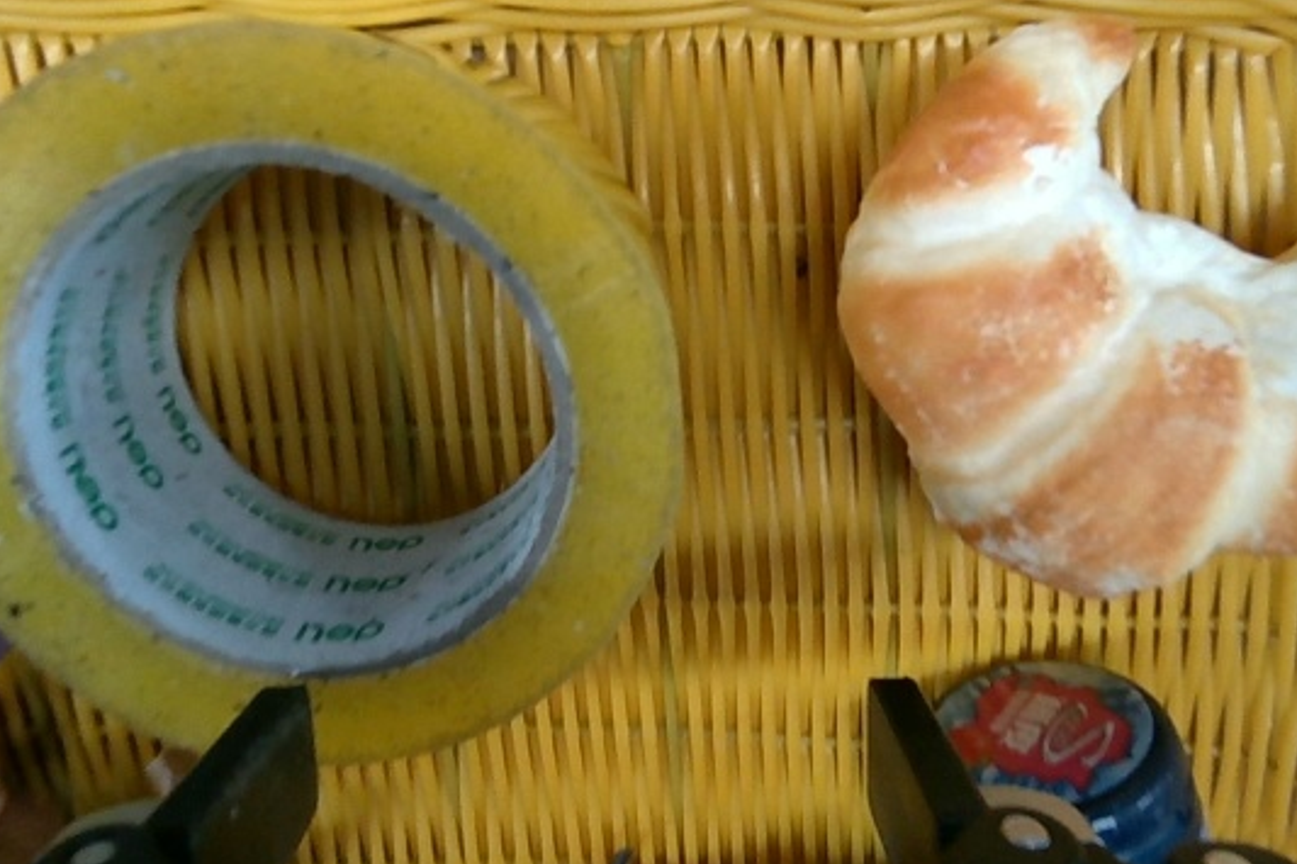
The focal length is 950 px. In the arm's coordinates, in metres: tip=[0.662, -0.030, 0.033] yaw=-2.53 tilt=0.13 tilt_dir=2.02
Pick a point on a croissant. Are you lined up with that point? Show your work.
Croissant: at (1101, 339)
Going straight down, the gripper lands at: (603, 609)
Gap right in the picture: about 0.075 m
Gap up in the picture: about 0.066 m
Picture right, in the arm's axes = (cos(yaw), sin(yaw)) = (cos(-2.53), sin(-2.53)) = (-0.819, -0.574)
Picture up, in the arm's axes = (-sin(yaw), cos(yaw)) = (0.574, -0.819)
Move = gap right * picture right + gap up * picture up = 0.075 * (-0.819, -0.574) + 0.066 * (0.574, -0.819) = (-0.024, -0.097) m
Goal = tip + move = (0.662, -0.030) + (-0.024, -0.097) = (0.638, -0.127) m
Distance to move = sqrt((-0.024)^2 + (-0.097)^2) = 0.100 m
Lined up (within 0.02 m)? 0.100 >= 0.02, so no
